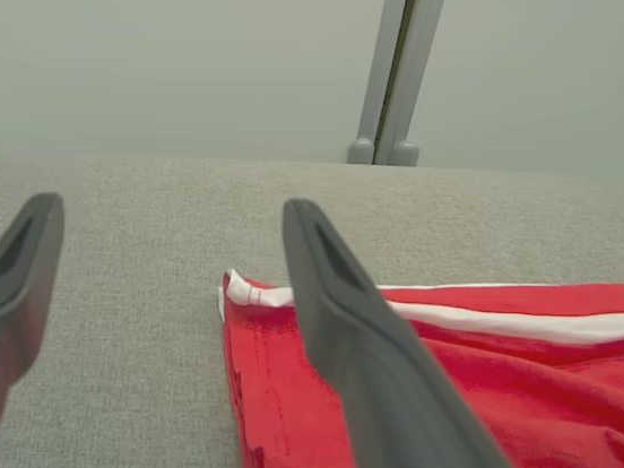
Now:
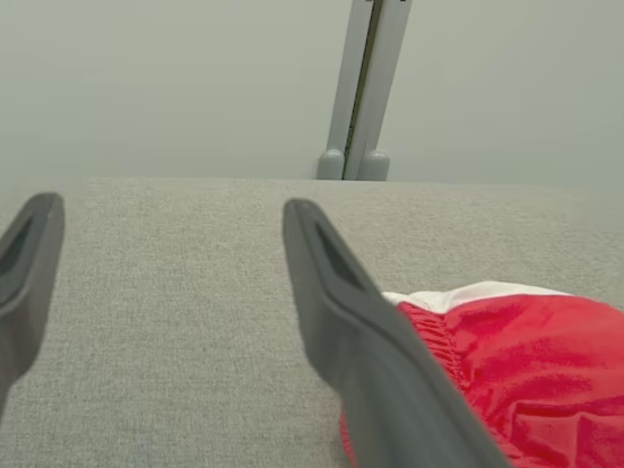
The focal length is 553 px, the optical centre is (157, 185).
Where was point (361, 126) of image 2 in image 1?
[392, 115]
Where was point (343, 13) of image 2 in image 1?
[376, 4]
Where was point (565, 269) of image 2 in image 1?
[578, 247]
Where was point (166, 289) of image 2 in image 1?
[207, 253]
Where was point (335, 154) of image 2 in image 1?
[365, 143]
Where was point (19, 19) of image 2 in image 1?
[66, 9]
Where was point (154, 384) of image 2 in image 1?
[197, 329]
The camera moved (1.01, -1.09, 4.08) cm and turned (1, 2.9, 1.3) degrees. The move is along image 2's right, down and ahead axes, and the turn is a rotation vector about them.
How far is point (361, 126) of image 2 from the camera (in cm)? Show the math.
Same point in image 1: (392, 115)
Lens distortion: small
Corrected for the turn = (392, 115) rotated by (-1, -2.9, -1.3) degrees = (358, 121)
Parallax in y = 121 − 126 = -5 px, too small to triangulate
Depth by eye ≈ 84.5 cm
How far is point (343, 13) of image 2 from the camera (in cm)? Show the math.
Same point in image 1: (376, 4)
Lens distortion: small
Corrected for the turn = (376, 4) rotated by (-1, -2.9, -1.3) degrees = (339, 13)
Parallax in x = 339 − 343 = -4 px, too small to triangulate
Depth by eye ≈ 76.9 cm
